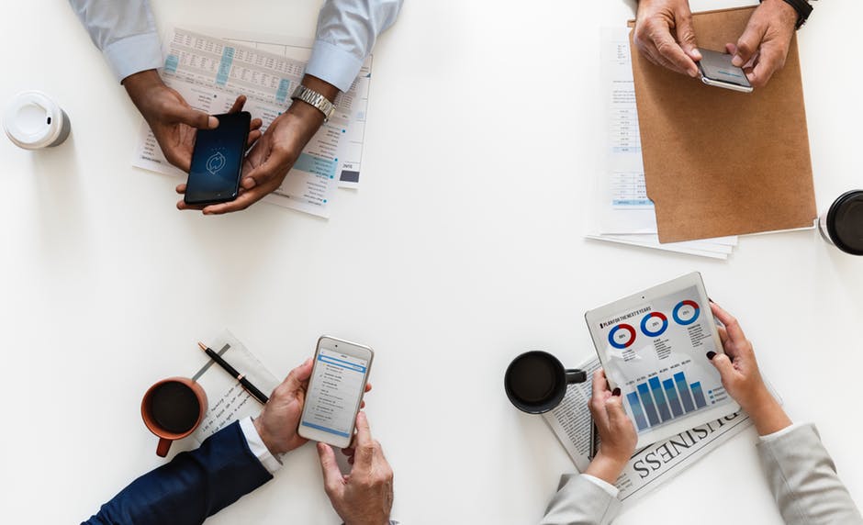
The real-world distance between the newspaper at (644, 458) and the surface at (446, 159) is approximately 517mm.
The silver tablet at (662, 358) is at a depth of 1087mm.
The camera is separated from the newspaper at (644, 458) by 1103mm.
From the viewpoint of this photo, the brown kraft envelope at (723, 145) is 1122mm away.
